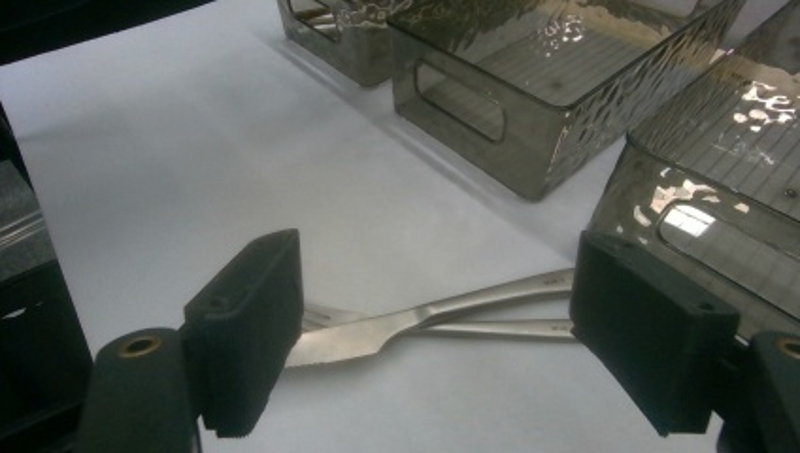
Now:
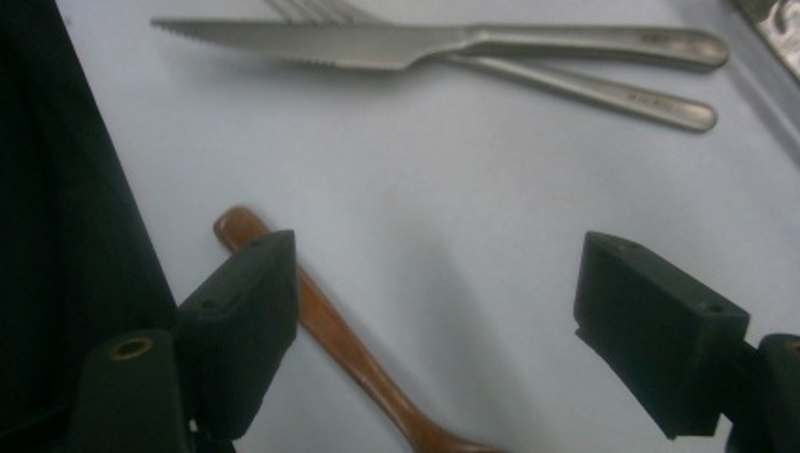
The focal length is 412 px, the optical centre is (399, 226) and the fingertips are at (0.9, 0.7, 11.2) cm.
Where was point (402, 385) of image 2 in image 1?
out of view
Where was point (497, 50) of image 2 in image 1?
[445, 317]
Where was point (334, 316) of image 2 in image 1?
out of view
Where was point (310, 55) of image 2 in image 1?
[302, 360]
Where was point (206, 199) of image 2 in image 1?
out of view
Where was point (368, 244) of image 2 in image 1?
out of view
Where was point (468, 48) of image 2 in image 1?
[423, 322]
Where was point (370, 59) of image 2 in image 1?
[351, 352]
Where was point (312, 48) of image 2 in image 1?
[303, 352]
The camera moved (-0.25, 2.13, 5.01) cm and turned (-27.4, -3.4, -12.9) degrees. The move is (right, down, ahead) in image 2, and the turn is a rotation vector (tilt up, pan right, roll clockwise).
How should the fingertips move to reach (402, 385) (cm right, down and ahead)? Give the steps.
In image 1: out of view, so can't triangulate
Estimated depth ≈ 14.9 cm
Right of the camera = (x - centre x) × depth / focal length = (402 - 399) × 14.9 / 412 = 0.1 cm
Down from the camera = (y - centre y) × depth / focal length = (385 - 226) × 14.9 / 412 = 5.8 cm
Offset = (right, down, depth) - fingertips = (0.1, 5.8, 14.9) - (0.9, 0.7, 11.2) = (-0.8, 5.1, 3.7) cm
Would closing now pinch that exact spot? no
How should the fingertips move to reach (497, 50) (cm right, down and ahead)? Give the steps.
In image 1: (445, 317)
Lens distortion: small
Without the rotation = (445, 317) rotated by (27.4, 3.4, 12.9) degrees = (471, 129)
Disparity in y = 129 - 50 = 79 px
Pixels from centre = 129 - 226 = -97 px
Depth = (focal length × move down - pixels from centre × move ahead) / disparity = (412 × 2.13 - (-97) × 5.01) / 79 = (877.56 - (-485.97)) / 79 = 1363.53 / 79 = 17.3 cm
Right of the camera = (x - centre x) × depth / focal length = (497 - 399) × 17.3 / 412 = 4.1 cm
Down from the camera = (y - centre y) × depth / focal length = (50 - 226) × 17.3 / 412 = -7.4 cm
Offset = (right, down, depth) - fingertips = (4.1, -7.4, 17.3) - (0.9, 0.7, 11.2) = (3.2, -8.1, 6.1) cm
Would closing now pinch that exact spot? no
